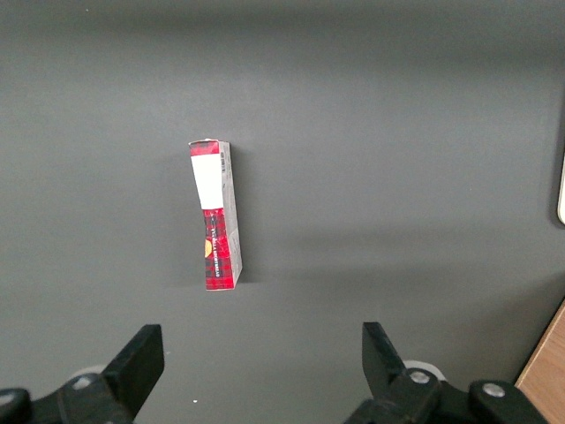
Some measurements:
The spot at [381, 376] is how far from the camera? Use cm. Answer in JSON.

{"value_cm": 10.7}

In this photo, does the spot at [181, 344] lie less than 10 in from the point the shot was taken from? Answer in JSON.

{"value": false}

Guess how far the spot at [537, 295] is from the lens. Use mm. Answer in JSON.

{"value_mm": 573}

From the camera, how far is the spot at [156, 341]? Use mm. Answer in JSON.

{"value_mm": 134}

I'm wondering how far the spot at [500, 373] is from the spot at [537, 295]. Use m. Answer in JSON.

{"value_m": 0.158}

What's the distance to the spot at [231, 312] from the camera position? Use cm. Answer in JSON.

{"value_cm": 58.0}

